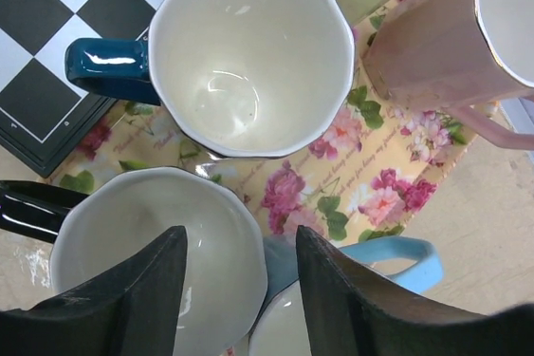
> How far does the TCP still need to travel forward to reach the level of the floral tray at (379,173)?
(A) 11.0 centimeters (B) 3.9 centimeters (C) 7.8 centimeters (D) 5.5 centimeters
A
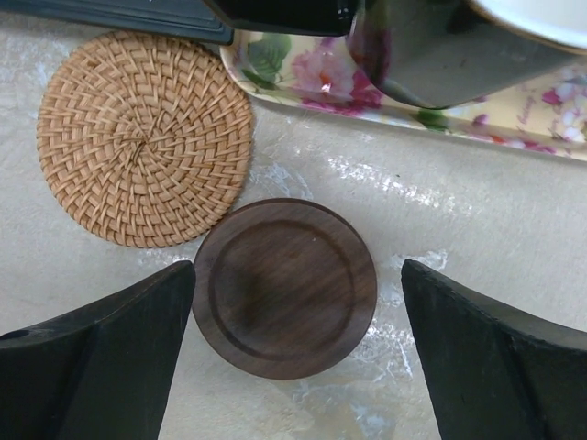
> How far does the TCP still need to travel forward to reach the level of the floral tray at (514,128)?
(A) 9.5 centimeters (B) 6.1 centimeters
B
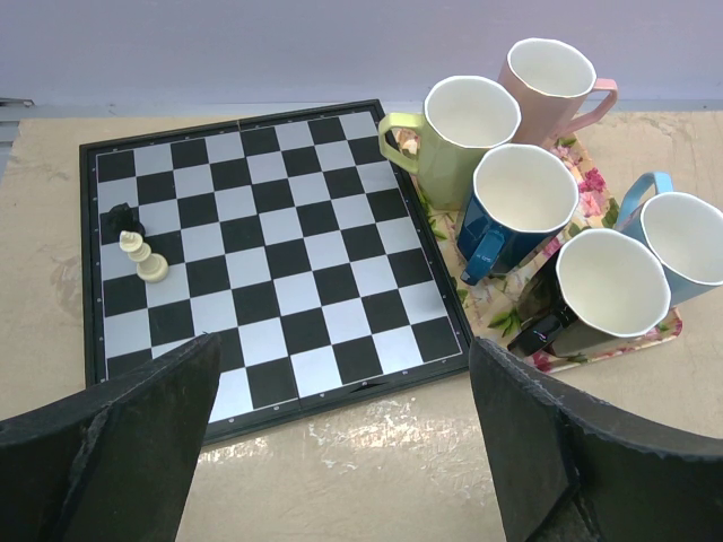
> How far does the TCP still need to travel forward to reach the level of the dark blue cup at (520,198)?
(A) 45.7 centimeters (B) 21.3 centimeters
B
